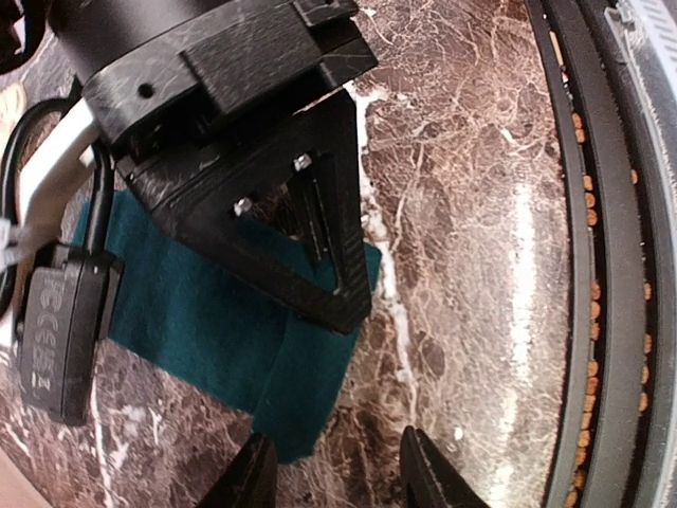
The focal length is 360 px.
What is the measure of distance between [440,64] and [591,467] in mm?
208

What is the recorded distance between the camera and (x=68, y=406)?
0.08 m

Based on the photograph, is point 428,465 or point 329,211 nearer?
point 428,465

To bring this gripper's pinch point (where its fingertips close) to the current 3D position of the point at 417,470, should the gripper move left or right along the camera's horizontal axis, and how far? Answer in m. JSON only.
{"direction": "right", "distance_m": 0.017}

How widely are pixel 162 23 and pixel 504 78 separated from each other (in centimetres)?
16.6

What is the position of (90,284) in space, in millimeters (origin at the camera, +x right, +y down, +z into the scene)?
(-61, 7, 79)

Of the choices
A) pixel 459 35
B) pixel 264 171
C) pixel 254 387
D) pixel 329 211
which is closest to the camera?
pixel 264 171

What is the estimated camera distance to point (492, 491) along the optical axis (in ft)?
0.37

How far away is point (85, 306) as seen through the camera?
7.8 centimetres

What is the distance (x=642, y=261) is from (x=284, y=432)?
0.560 feet

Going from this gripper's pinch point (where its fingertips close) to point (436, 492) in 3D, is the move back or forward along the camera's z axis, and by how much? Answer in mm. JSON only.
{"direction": "back", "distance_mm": 32}

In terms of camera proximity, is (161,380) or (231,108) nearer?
(231,108)

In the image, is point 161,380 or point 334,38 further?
point 161,380

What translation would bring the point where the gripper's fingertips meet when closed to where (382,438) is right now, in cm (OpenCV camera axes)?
(1.9, 2.0, 4.0)

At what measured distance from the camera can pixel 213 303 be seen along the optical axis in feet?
0.52

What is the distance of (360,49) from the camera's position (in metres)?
0.08

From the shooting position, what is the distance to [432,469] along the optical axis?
6.6cm

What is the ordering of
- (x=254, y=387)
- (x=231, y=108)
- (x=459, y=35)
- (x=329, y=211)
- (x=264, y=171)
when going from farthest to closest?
(x=459, y=35) → (x=254, y=387) → (x=329, y=211) → (x=264, y=171) → (x=231, y=108)

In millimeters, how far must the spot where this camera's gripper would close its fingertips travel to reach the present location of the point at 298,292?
48

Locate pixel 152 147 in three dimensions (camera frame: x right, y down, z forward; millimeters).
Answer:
(-44, -27, 80)

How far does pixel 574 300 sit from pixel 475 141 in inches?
3.32

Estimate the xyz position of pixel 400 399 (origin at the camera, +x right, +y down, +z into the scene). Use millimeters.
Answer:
(28, 56, 133)

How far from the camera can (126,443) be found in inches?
6.04

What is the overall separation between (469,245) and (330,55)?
0.10 m

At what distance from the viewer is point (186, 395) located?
154 millimetres

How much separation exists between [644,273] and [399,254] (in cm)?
11.6

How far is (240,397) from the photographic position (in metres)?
0.15
